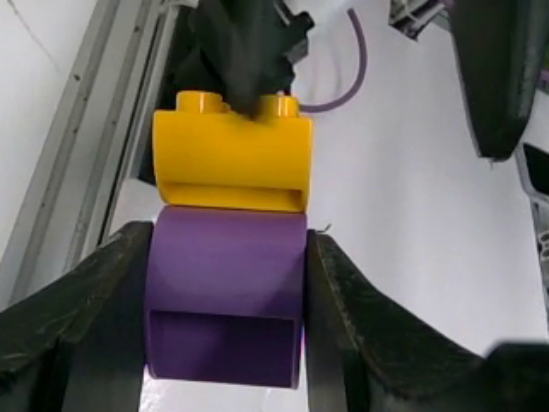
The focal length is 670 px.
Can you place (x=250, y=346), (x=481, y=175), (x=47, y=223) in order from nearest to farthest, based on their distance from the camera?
(x=250, y=346)
(x=47, y=223)
(x=481, y=175)

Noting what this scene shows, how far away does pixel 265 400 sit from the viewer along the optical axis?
52.6 cm

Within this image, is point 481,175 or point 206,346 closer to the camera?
point 206,346

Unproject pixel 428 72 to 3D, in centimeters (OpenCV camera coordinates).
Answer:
(19.1, -16.7, 83.5)

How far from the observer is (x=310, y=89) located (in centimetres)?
69.3

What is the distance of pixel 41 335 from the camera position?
84mm

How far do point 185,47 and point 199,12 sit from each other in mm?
109

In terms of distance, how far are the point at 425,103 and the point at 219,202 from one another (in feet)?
2.30

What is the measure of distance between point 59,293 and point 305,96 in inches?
23.69

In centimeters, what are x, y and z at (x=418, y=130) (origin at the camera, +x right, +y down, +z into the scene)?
(16.5, -8.7, 77.6)

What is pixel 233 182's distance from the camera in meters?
0.14

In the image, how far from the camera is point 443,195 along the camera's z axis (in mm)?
753

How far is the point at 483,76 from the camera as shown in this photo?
139 mm

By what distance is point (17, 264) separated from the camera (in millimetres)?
460

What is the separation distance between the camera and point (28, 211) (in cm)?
47.9

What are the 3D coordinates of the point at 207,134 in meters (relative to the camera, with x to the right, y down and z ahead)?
(-0.013, -0.014, 0.134)

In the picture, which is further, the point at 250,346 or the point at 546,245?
the point at 546,245

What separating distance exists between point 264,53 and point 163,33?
51.9cm

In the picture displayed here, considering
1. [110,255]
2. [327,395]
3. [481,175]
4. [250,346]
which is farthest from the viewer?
[481,175]

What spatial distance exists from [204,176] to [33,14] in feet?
1.55

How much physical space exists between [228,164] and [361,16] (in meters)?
0.71

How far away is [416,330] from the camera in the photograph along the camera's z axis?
0.09 m

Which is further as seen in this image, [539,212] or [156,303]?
[539,212]
